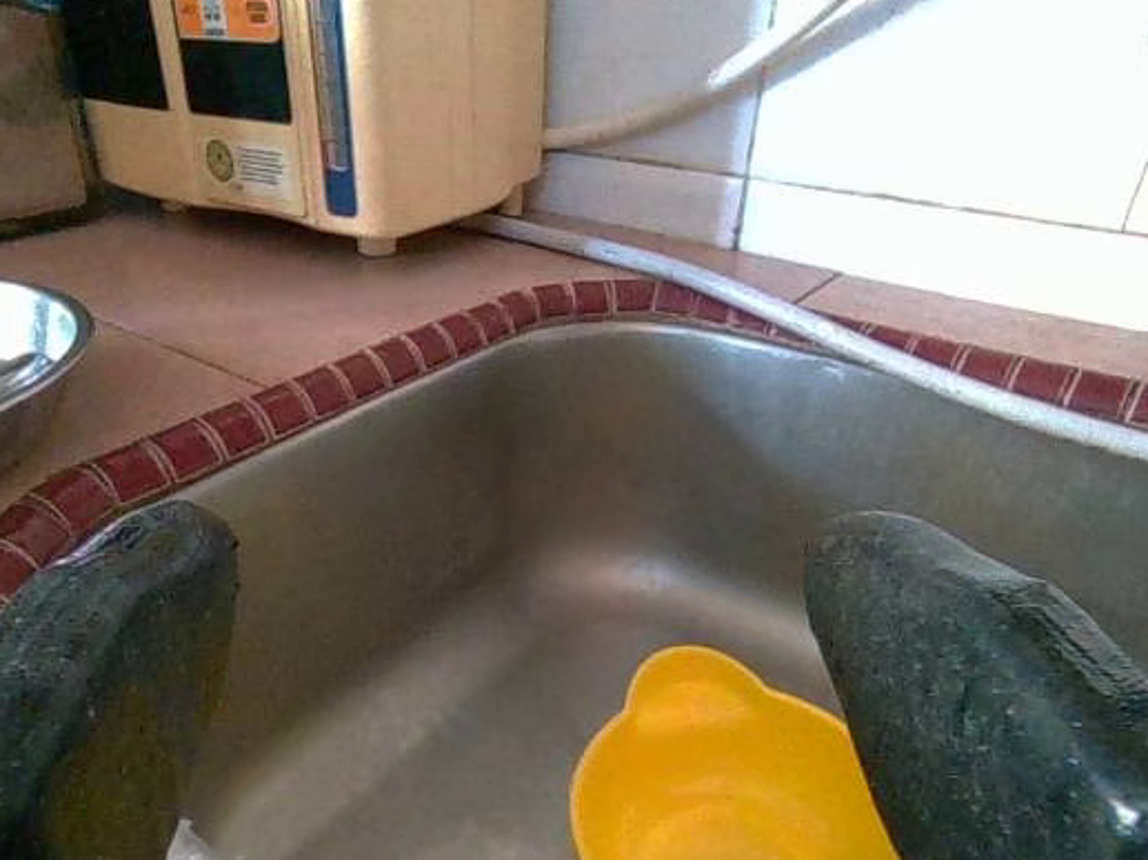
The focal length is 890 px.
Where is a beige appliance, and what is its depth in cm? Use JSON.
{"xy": [367, 112], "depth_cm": 36.3}
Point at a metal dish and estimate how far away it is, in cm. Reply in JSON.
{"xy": [25, 330], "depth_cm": 28.4}
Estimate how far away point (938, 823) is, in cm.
7.5
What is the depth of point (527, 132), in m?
0.458
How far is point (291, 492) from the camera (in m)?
0.308
